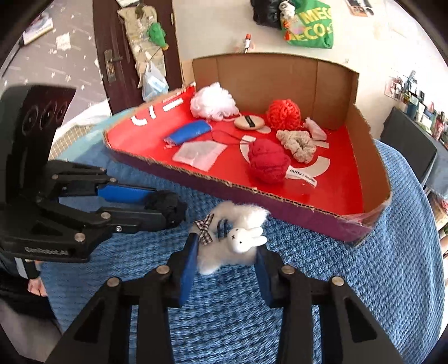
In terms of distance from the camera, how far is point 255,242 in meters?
0.099

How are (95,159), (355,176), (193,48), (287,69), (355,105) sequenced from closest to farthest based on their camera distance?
(355,176) → (355,105) → (287,69) → (95,159) → (193,48)

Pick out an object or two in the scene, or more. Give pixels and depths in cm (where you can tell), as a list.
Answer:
- white fluffy scrunchie (238,223)
- green bag (310,25)
- checked bow (205,230): 12.4 cm
- blue knitted blanket (337,259): 11.9 cm

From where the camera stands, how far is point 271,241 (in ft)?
0.463

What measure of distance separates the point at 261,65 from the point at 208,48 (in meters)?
1.259

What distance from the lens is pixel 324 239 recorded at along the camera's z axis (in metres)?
0.135

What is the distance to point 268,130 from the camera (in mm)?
281

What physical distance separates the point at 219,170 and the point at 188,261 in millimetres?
139

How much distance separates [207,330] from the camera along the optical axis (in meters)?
0.094

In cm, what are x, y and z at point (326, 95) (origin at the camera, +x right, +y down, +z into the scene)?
(19.0, -18.4, 23.9)

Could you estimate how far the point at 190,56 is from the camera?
115.5cm

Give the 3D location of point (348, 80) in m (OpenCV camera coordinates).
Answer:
(0.220, -0.203, 0.193)

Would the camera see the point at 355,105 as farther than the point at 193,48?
No

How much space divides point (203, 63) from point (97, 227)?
39.3 cm

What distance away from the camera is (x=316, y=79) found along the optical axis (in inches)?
8.98

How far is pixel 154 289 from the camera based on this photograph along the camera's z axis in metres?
0.063

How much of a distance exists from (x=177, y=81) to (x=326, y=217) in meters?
1.709

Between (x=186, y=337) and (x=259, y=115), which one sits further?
(x=259, y=115)
